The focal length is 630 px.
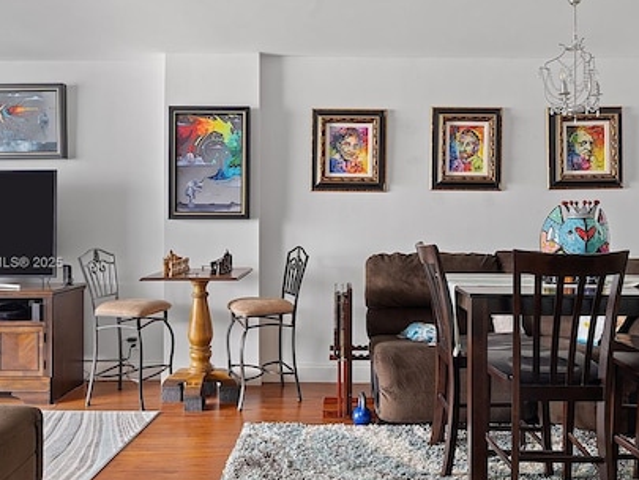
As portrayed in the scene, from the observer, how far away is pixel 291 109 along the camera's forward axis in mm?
4799

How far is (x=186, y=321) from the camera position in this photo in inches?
185

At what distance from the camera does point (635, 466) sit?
2.59 metres

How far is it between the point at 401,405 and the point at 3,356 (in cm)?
265

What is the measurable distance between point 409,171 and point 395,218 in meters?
0.37

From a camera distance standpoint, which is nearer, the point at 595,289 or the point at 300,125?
the point at 595,289

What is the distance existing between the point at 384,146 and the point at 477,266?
116 cm

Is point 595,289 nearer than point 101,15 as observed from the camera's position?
Yes

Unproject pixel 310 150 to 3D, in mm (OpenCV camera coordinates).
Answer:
(-65, -667, 4785)

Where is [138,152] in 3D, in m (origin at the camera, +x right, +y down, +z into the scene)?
(-1.37, -0.66, 4.94)

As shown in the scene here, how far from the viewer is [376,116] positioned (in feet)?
15.5

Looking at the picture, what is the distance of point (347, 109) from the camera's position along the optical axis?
15.6ft

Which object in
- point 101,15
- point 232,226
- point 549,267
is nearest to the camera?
point 549,267

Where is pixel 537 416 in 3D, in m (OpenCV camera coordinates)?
(1.17, 0.95, 3.29)

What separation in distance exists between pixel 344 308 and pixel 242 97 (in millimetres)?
1929

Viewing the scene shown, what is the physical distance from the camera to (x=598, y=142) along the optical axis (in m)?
4.61

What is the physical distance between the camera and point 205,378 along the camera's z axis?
408cm

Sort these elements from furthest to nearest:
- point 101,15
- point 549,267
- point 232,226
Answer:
point 232,226
point 101,15
point 549,267

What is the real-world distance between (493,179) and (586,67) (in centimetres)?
99

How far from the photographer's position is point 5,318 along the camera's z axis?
4.30 metres

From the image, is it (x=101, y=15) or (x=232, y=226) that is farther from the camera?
(x=232, y=226)

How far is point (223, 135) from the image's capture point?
4683mm

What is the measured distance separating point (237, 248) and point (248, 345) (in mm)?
710
